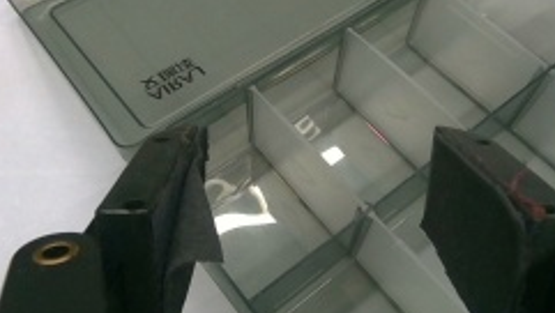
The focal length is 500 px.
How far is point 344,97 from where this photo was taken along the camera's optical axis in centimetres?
23.1

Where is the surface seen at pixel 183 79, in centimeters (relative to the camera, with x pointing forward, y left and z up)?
(21.5, 4.1, 3.3)

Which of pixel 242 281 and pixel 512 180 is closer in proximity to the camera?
pixel 512 180

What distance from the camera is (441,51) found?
0.773ft

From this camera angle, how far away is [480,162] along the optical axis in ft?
0.287

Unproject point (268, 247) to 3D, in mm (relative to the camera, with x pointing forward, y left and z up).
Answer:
(198, 4, -36)

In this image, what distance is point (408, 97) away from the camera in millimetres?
194

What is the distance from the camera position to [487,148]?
94mm

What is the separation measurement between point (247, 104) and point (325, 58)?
0.062 metres

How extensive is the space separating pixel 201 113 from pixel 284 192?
0.165 feet

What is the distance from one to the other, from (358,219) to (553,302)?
8.7cm

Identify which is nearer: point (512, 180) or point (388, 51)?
point (512, 180)

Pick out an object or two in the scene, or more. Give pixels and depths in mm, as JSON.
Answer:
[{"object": "box", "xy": [491, 63], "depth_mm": 215}, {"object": "lid", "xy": [240, 5], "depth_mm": 262}]

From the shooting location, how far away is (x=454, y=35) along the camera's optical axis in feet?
0.732

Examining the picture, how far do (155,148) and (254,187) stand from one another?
117 millimetres

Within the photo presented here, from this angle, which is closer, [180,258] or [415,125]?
[180,258]

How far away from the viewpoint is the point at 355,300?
18.8 centimetres

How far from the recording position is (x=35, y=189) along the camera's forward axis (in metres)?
0.207
